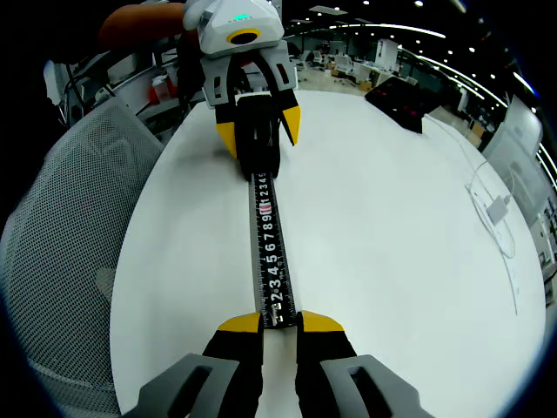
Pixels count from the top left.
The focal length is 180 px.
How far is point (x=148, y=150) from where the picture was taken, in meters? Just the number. 0.257
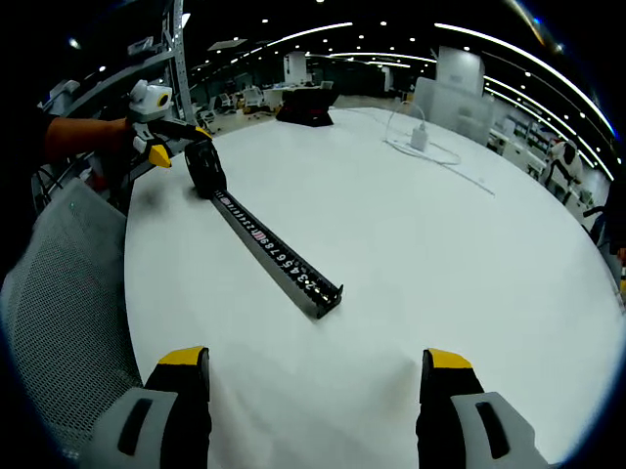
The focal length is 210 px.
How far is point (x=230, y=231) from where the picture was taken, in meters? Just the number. 0.230
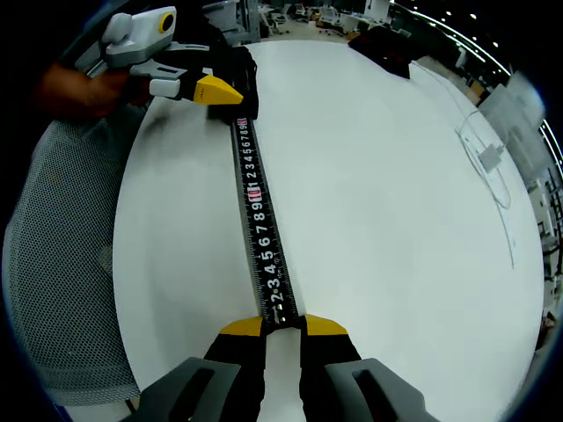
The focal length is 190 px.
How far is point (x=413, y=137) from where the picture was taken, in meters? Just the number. 0.181
